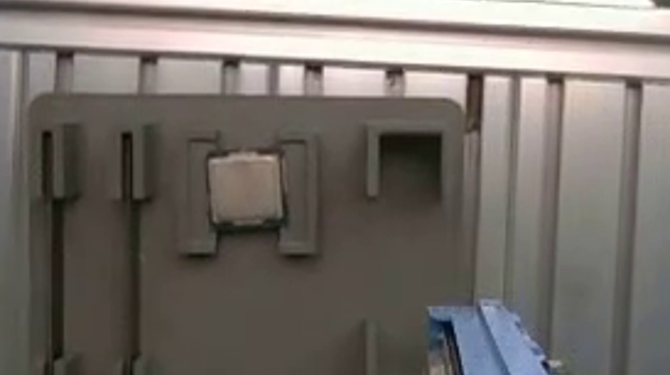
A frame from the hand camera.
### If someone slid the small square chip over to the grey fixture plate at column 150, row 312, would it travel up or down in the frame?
Down

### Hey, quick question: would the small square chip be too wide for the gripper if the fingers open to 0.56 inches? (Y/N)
Y

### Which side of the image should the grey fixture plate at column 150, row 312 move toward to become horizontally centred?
Right

